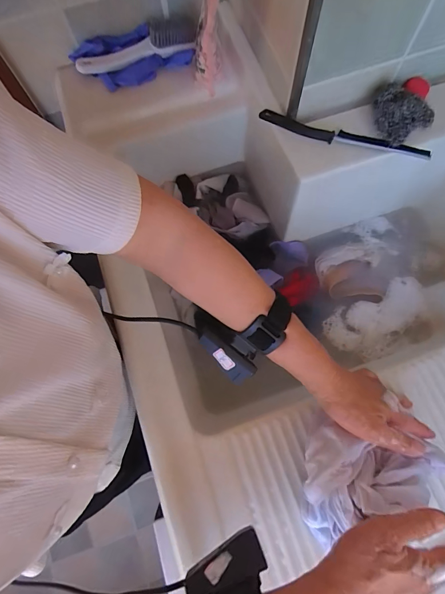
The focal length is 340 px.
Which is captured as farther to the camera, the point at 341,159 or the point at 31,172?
the point at 341,159

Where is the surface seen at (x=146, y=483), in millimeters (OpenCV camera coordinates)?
(-243, 593, 1069)

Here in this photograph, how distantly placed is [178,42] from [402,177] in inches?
14.75

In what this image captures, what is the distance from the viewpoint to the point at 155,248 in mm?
287

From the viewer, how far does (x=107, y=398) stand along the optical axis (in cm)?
33.0

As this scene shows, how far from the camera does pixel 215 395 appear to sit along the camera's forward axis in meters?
0.507

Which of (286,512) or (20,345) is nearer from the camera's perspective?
(20,345)

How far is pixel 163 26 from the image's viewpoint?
18.53 inches

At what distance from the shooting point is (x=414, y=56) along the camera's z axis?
40.2cm

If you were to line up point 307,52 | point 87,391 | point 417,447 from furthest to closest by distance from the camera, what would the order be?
point 307,52
point 417,447
point 87,391

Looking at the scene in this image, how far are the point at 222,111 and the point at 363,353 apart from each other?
0.424 metres

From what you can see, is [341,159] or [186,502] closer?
[186,502]

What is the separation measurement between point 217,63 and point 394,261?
1.309 feet

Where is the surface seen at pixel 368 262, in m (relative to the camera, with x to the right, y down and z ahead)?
(0.239, -0.057, 0.550)

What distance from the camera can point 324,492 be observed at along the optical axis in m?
0.342

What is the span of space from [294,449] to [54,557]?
3.695 ft

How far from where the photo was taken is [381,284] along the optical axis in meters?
0.539

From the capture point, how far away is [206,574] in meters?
0.271

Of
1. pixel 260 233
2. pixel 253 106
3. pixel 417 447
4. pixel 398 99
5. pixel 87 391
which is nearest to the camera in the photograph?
pixel 87 391

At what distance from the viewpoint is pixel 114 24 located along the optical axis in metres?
0.475

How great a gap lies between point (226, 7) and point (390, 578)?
690 mm

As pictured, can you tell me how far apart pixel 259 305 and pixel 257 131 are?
0.317 m

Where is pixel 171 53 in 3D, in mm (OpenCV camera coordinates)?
(-74, -356, 491)
